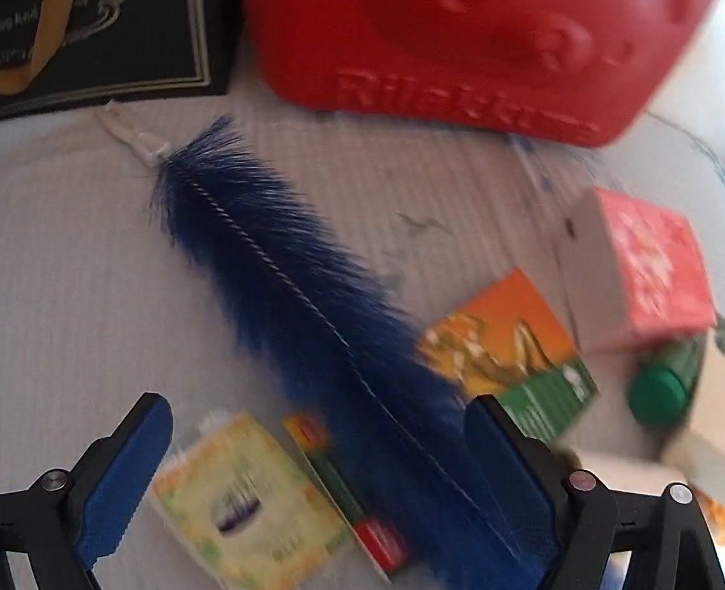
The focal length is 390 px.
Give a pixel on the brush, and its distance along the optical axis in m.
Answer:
(327, 330), 0.155 m

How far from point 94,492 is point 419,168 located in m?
0.23

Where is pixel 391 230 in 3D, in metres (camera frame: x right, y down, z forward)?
(0.017, -0.035, 0.216)

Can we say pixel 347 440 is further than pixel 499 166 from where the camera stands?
No

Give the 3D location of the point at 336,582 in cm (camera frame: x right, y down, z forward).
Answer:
(-0.8, 12.8, 14.1)

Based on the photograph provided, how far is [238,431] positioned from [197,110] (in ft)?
0.67

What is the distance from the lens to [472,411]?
4.20 inches

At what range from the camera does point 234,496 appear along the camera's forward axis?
126mm

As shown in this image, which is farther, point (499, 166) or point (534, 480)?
point (499, 166)

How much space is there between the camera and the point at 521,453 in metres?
0.08

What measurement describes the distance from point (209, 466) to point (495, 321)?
143 millimetres

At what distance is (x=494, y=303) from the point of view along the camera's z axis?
18.9cm

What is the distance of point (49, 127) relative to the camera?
194 millimetres

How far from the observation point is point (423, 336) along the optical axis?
0.571ft

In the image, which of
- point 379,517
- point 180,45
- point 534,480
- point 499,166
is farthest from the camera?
point 499,166

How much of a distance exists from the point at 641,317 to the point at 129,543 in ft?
0.90

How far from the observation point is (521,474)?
0.08 m

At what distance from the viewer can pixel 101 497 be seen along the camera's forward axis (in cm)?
6.2
